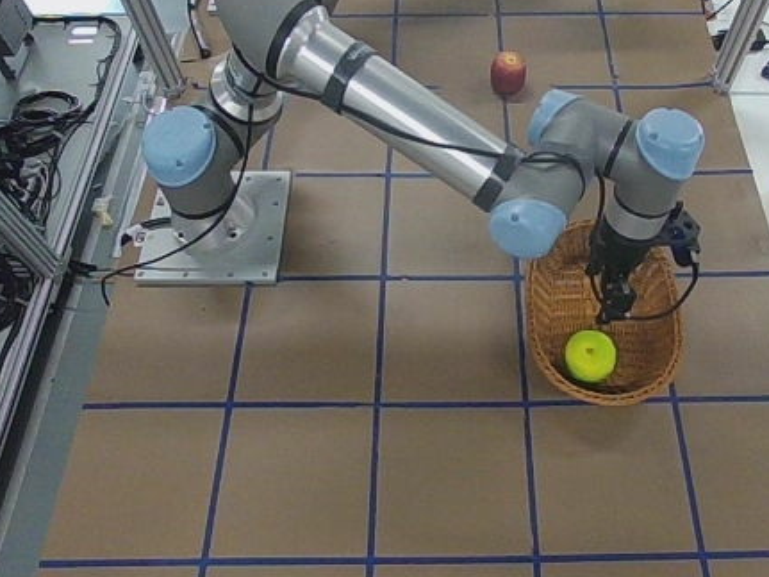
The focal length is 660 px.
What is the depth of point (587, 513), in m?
0.977
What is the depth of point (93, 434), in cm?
103.8
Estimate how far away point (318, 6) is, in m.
0.703
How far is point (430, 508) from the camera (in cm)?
98.3
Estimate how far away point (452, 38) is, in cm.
150.1
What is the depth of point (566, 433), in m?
1.036
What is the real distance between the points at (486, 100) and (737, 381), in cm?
75.7
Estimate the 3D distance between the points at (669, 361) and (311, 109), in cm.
88.7
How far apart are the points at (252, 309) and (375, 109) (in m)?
0.563
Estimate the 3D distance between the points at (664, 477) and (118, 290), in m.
0.978
